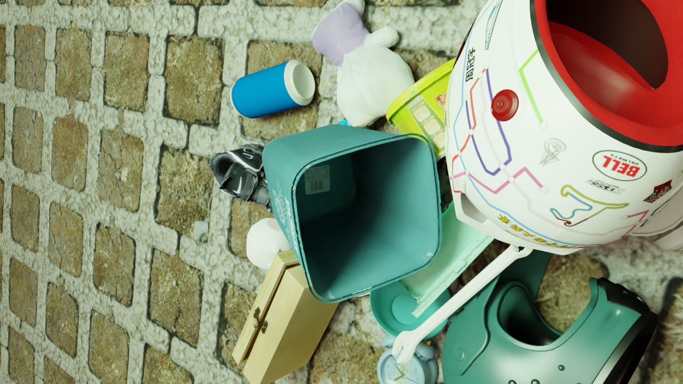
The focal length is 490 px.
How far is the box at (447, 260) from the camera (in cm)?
68.2
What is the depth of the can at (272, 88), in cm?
87.3
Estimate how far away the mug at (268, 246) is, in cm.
87.7
